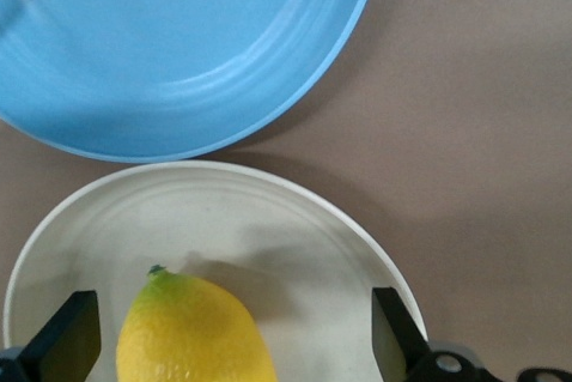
**Question:** Suppose someone pokes the lemon so it slides right in the picture; does it go toward the centre or away from the centre of the frame?
**Answer:** Toward the centre.

**Question:** With the camera held level facing north, which way from centre lies the lemon, west or east?
**Answer:** West.

